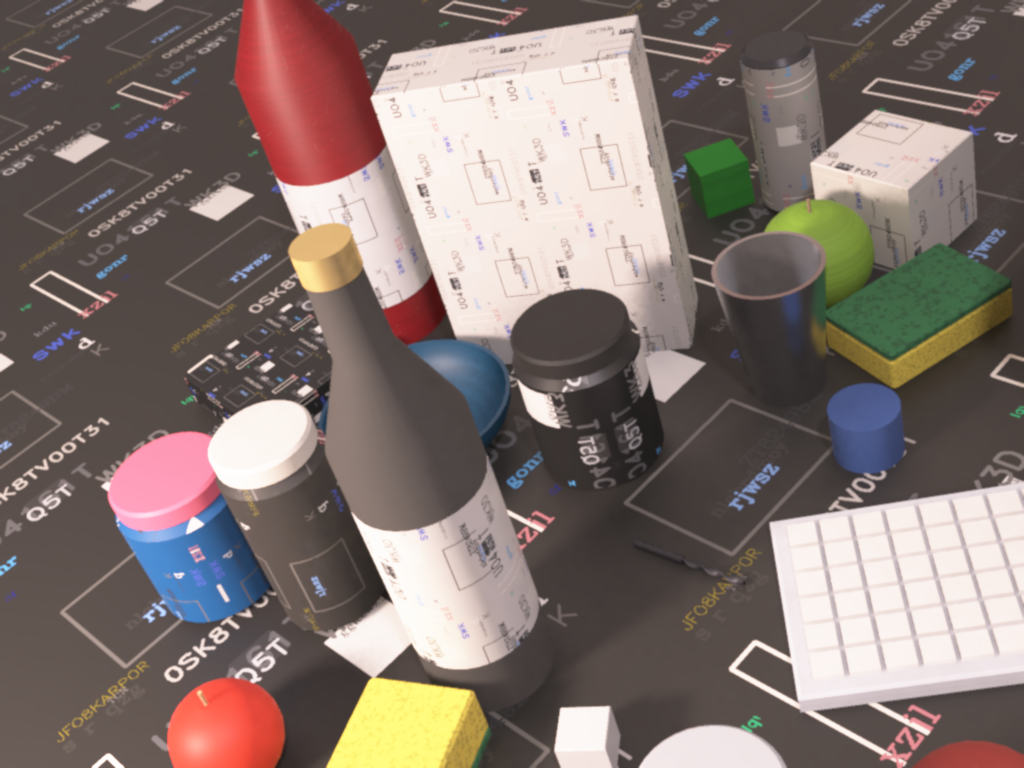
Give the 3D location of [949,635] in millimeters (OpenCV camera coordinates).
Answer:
(228, 131, 719)

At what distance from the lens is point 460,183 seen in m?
0.920

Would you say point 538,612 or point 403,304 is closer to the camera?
point 538,612

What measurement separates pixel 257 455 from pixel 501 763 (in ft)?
0.716

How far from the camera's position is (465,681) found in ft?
2.503

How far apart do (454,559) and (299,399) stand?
0.337 meters

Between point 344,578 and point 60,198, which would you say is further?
point 60,198

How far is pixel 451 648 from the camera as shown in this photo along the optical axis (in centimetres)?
74.5

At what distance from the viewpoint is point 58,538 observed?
3.276 feet

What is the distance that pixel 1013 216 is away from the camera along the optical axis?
3.286 ft

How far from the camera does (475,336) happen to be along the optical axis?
1.007 metres

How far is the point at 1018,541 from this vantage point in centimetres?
75.5

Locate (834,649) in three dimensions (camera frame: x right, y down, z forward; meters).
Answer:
(0.172, 0.142, 0.735)

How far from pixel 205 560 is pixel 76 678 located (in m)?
0.124

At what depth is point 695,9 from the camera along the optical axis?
54.64 inches

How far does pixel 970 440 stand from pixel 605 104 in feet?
1.004

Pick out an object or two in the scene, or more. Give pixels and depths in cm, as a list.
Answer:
- can [783,114]: 101.3 cm
- box [540,178]: 90.7 cm

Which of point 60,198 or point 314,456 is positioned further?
point 60,198
